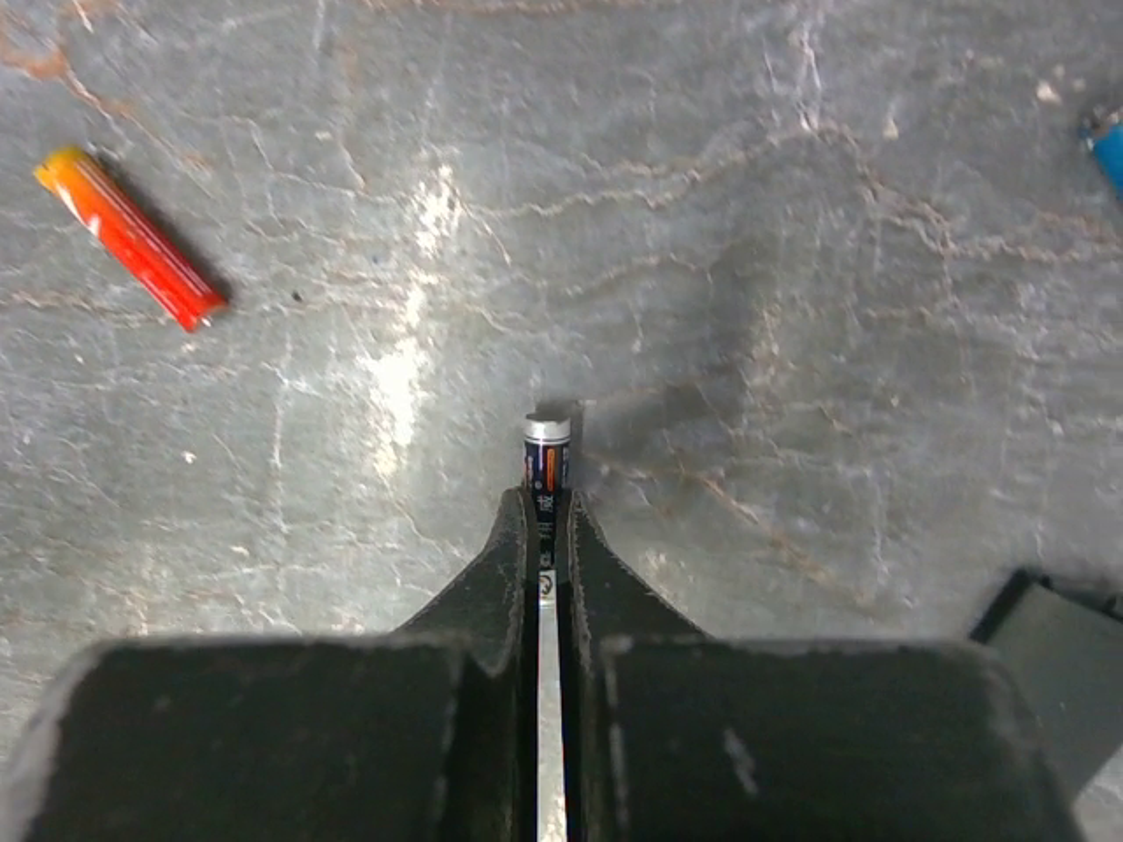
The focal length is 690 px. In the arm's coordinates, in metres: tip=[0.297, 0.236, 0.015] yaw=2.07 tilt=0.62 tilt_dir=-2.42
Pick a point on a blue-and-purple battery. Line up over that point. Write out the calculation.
Blue-and-purple battery: pixel (544, 430)
Spot straight below the gripper: (548, 506)
Offset right in the image ~ 0.001 m
Offset up in the image ~ 0.018 m
Image right, in the arm's axes = (cos(yaw), sin(yaw)) = (cos(2.07), sin(2.07)) = (-0.479, 0.878)
Image up, in the arm's axes = (-sin(yaw), cos(yaw)) = (-0.878, -0.479)
Move = offset right * image right + offset up * image up = 0.001 * (-0.479, 0.878) + 0.018 * (-0.878, -0.479) = (-0.016, -0.008) m
Target = tip + move = (0.297, 0.236) + (-0.016, -0.008) = (0.281, 0.228) m
Distance to move = sqrt((-0.016)**2 + (-0.008)**2) = 0.018 m
Lined up already (within 0.02 m)? 0.018 < 0.02, so yes
